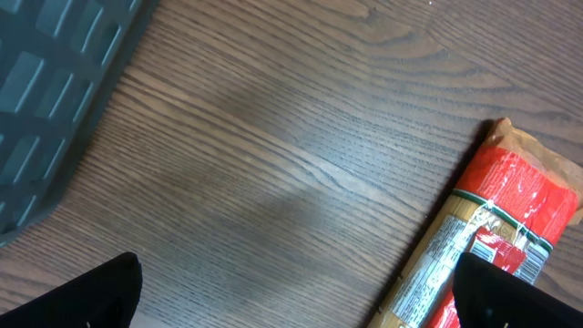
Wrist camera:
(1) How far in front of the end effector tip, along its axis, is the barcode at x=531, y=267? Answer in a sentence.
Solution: The approach-axis offset between the TCP and the barcode at x=531, y=267 is 0.084 m.
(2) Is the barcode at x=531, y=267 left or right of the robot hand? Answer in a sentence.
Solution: From the hand's current position, the barcode at x=531, y=267 is to the right.
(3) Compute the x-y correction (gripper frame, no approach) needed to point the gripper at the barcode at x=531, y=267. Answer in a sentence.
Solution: Aligning the claw with the barcode at x=531, y=267 in gripper coordinates takes 0.170 m to the right and 0.085 m down.
